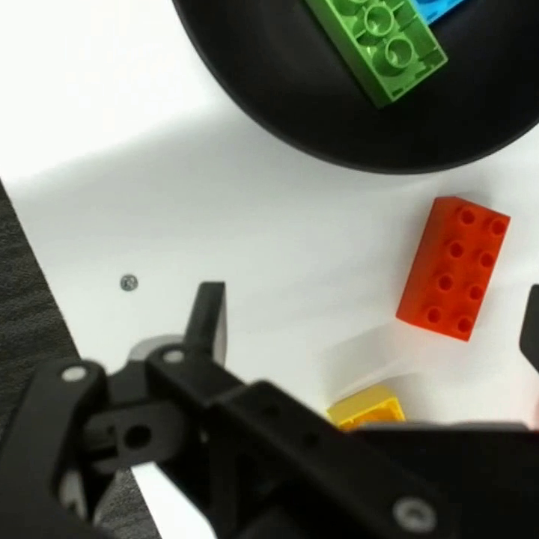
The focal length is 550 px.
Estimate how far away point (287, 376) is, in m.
0.270
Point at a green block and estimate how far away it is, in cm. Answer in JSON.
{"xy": [381, 36], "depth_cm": 23.7}
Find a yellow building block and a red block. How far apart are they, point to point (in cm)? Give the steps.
Yellow building block: pixel (371, 406), depth ≈ 25.6 cm
Red block: pixel (461, 242), depth ≈ 25.2 cm
Difference across the image ≈ 8.7 cm
Depth difference = 25.6 - 25.2 = 0.4 cm
Distance = sqrt(difference across the image^2 + depth difference^2) = sqrt(8.7^2 + 0.4^2) = 8.7 cm
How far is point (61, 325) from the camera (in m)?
1.019
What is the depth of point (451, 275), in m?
0.253
